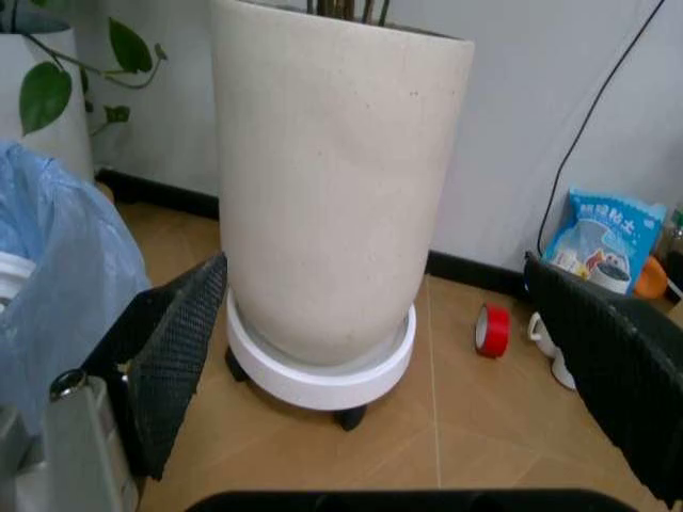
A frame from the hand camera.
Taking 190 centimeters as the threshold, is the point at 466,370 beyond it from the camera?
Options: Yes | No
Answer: No
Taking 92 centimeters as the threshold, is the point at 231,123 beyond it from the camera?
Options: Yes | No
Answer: No
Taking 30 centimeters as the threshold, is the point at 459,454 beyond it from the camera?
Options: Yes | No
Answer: Yes
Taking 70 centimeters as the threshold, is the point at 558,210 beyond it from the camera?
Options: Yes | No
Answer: Yes
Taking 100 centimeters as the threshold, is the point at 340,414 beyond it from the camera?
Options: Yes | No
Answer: No
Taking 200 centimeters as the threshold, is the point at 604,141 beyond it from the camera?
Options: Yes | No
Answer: No
